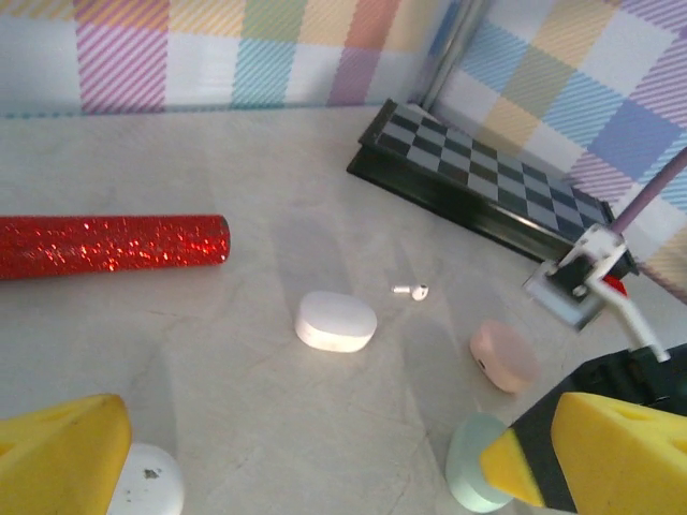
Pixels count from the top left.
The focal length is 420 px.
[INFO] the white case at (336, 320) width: 58 mm.
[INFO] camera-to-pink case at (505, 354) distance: 337 mm.
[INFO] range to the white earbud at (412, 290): 379 mm.
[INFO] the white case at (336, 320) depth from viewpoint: 299 mm.
